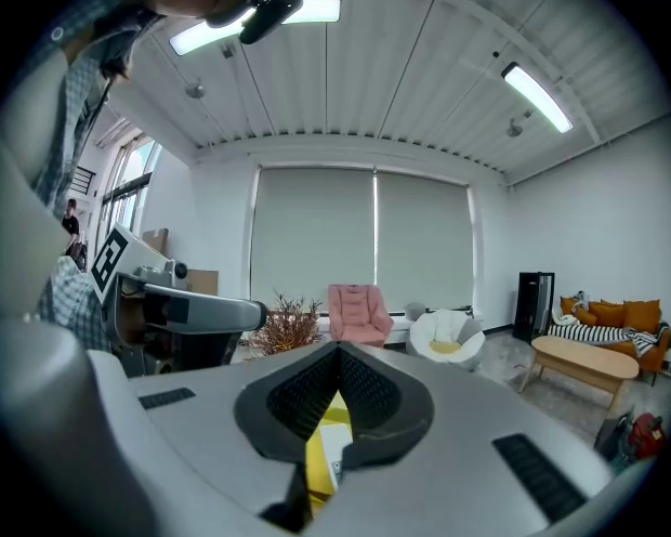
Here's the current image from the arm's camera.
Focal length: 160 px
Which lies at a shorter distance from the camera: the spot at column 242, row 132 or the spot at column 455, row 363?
spot at column 455, row 363
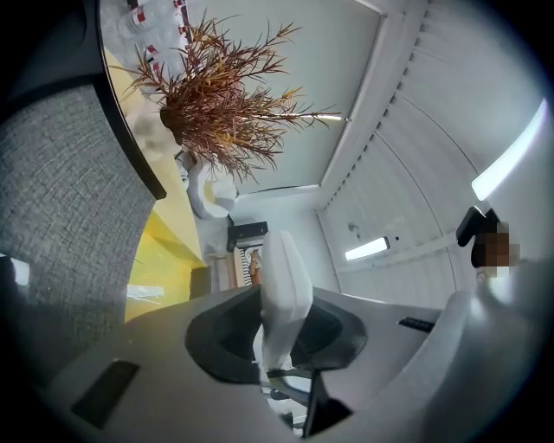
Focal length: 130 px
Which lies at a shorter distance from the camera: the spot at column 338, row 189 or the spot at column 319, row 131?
spot at column 319, row 131
